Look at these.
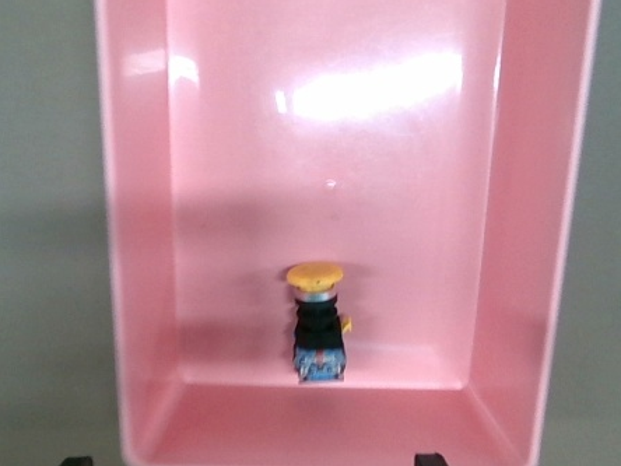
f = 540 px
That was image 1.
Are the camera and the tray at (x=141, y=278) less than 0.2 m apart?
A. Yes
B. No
B
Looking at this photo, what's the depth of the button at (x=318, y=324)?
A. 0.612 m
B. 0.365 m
B
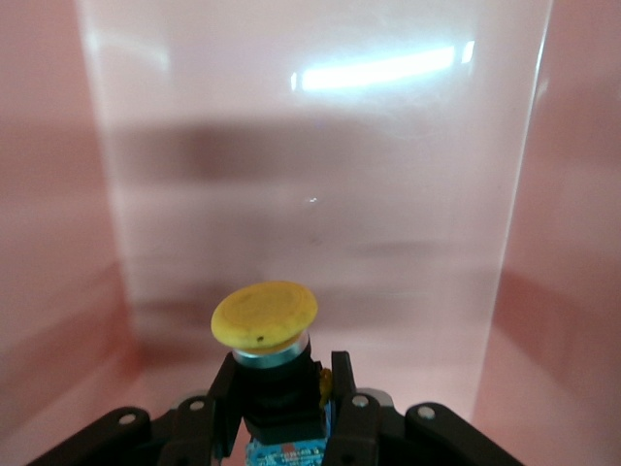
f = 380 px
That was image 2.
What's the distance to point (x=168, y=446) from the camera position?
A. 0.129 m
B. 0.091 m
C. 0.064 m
B
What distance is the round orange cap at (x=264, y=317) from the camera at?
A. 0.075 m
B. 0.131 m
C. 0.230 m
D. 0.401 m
B
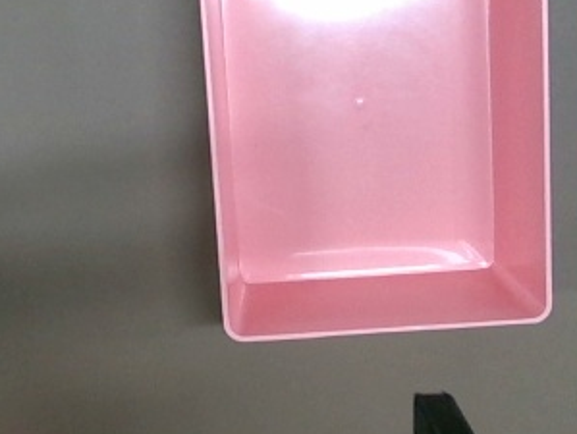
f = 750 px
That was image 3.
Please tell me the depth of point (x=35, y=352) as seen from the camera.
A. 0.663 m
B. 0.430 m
A
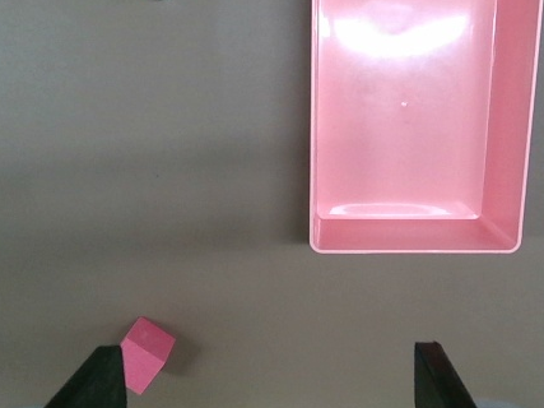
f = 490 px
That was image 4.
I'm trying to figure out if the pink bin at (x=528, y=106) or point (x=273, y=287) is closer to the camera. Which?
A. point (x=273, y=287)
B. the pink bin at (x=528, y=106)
B
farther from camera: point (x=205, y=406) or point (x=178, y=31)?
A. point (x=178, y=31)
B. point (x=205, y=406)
B
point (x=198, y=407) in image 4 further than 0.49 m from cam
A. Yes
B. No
A
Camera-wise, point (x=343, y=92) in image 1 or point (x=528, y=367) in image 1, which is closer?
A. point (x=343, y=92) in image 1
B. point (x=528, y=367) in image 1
B
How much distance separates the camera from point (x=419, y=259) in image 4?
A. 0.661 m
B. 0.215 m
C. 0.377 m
A
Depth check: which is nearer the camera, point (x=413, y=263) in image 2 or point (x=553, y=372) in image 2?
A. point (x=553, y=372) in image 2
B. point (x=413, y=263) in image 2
A
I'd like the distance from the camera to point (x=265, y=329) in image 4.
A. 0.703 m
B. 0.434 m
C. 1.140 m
A
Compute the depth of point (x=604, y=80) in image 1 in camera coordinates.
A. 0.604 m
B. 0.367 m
B
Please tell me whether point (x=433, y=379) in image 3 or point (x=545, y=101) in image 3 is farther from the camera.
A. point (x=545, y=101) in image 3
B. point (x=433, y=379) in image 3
B
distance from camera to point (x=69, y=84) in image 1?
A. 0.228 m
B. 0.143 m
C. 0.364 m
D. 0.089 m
C
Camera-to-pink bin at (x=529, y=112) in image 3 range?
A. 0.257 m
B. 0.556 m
B
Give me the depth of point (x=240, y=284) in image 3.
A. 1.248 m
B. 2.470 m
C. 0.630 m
C
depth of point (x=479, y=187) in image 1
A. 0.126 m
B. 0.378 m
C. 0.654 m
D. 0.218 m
B
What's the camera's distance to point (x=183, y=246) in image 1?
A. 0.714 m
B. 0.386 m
B
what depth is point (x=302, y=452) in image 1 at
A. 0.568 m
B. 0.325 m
B
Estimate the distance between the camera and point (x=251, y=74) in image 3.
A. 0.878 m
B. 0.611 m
B
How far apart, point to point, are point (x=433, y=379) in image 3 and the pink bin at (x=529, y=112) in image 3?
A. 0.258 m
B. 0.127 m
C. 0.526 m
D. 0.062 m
A
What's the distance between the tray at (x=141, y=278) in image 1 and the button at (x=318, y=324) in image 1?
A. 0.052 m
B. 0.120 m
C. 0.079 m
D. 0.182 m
B
